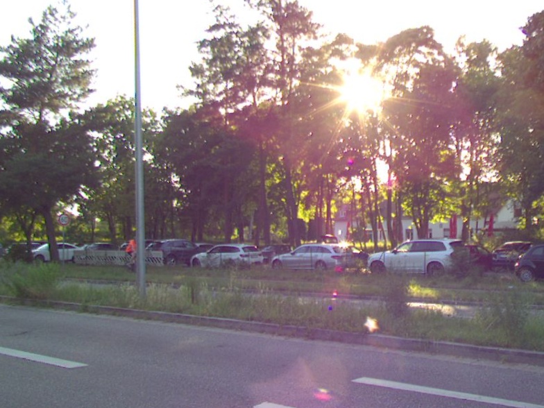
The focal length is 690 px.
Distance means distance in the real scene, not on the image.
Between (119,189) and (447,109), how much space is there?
36.6 m

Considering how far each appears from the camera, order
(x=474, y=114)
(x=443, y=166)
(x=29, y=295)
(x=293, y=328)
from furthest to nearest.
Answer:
(x=474, y=114), (x=443, y=166), (x=29, y=295), (x=293, y=328)

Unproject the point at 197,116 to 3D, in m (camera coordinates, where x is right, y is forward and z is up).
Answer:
(-5.87, 56.68, 6.75)

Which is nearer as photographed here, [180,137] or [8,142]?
[8,142]

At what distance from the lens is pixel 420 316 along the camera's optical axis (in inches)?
403

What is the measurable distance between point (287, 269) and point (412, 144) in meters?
14.6

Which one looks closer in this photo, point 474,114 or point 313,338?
point 313,338

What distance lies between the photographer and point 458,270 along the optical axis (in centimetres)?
2743

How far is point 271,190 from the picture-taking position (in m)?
62.3

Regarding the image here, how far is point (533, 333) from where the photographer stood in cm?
823

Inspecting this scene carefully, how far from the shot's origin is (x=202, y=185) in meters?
56.2

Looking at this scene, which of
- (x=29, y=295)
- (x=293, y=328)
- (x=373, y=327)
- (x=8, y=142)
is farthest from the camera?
(x=8, y=142)

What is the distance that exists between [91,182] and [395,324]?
107 ft

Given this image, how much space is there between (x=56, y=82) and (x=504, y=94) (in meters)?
25.6

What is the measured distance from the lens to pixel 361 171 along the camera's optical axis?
44.8 meters

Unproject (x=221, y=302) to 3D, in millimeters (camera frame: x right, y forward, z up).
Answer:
(-950, 13401, -1857)

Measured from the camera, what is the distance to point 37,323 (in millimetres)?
12729

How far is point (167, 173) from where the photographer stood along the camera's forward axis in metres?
60.3

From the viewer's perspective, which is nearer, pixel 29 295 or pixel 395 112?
pixel 29 295

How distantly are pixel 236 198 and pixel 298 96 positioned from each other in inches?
450

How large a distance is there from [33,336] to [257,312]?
3.53m

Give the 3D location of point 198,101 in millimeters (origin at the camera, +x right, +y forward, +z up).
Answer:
(-6026, 58655, 8208)

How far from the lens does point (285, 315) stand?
11059mm
